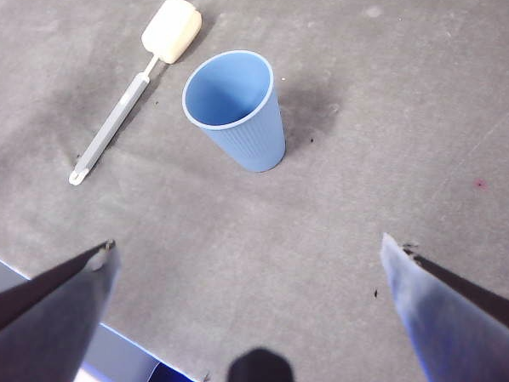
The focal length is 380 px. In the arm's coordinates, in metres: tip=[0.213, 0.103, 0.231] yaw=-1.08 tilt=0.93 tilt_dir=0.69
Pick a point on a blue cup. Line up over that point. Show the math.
Blue cup: at (229, 100)
Spot straight below the gripper: (319, 341)
Gap right in the image ≈ -0.066 m
Gap up in the image ≈ 0.216 m
Image right, in the arm's axes = (cos(yaw), sin(yaw)) = (cos(-1.08), sin(-1.08)) = (0.471, -0.882)
Image up, in the arm's axes = (-sin(yaw), cos(yaw)) = (0.882, 0.471)
Move = gap right × image right + gap up × image up = -0.066 × (0.471, -0.882) + 0.216 × (0.882, 0.471) = (0.159, 0.160) m
New position = tip + move = (0.213, 0.103) + (0.159, 0.160) = (0.372, 0.263) m
Length of the move = √(0.159² + 0.160²) = 0.226 m
Lined up before the move (within 0.02 m)? 0.226 ≥ 0.02, so no
